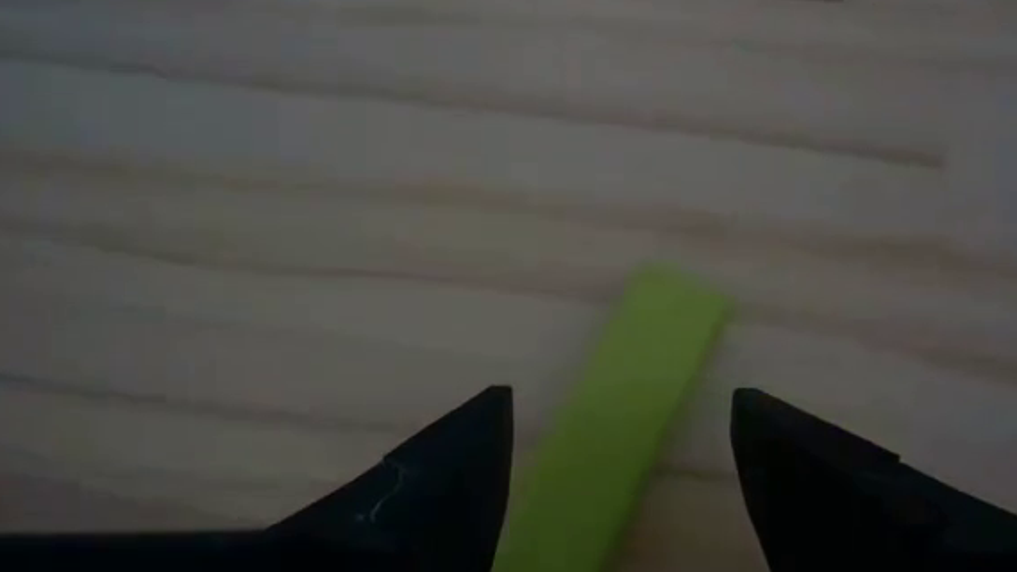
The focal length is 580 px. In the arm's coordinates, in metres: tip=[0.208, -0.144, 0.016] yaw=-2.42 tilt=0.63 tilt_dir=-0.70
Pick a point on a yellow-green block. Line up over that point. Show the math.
Yellow-green block: at (646, 367)
Going straight down, the gripper lands at: (628, 412)
Offset right in the image ≈ 0.004 m
Offset up in the image ≈ 0.010 m
Image right, in the arm's axes = (cos(yaw), sin(yaw)) = (cos(-2.42), sin(-2.42)) = (-0.751, -0.661)
Image up, in the arm's axes = (-sin(yaw), cos(yaw)) = (0.661, -0.751)
Move = offset right × image right + offset up × image up = 0.004 × (-0.751, -0.661) + 0.010 × (0.661, -0.751) = (0.004, -0.010) m
New position = tip + move = (0.208, -0.144) + (0.004, -0.010) = (0.212, -0.154) m
Distance to move = √(0.004² + (-0.010)²) = 0.011 m
Already lined up (within 0.02 m)? 0.011 < 0.02, so yes
